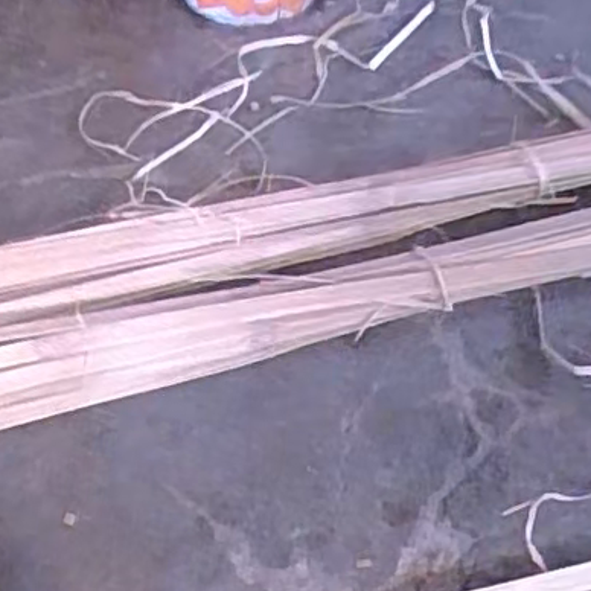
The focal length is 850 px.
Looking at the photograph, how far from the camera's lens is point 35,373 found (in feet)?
1.950

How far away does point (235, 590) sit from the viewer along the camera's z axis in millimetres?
539

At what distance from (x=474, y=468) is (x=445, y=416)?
0.145ft

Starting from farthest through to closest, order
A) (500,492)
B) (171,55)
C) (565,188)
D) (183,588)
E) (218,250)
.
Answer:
(171,55)
(565,188)
(218,250)
(500,492)
(183,588)

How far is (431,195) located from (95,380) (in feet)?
1.010

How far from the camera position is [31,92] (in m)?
0.836

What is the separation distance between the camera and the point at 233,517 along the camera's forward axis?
0.574 metres

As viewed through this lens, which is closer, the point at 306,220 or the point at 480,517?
the point at 480,517

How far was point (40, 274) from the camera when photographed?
2.113 feet

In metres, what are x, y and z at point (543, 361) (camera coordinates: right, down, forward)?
(0.184, 0.052, 0.664)

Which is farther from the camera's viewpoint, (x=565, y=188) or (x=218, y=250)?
(x=565, y=188)

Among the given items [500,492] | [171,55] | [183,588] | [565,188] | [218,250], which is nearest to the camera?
[183,588]

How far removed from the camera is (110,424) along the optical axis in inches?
23.82

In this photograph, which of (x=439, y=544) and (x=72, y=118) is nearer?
(x=439, y=544)

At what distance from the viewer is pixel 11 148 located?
0.790 m

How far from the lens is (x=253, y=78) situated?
837 mm

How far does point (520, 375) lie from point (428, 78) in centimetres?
31.4

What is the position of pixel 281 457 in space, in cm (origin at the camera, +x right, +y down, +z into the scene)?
(-1.1, 11.6, 60.5)

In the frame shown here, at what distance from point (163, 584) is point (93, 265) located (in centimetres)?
25.1

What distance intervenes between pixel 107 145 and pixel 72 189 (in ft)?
0.197

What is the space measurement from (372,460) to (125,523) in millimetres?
179

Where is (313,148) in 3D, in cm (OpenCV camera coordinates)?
(1.4, -13.6, 82.3)

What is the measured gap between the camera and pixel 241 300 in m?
0.646
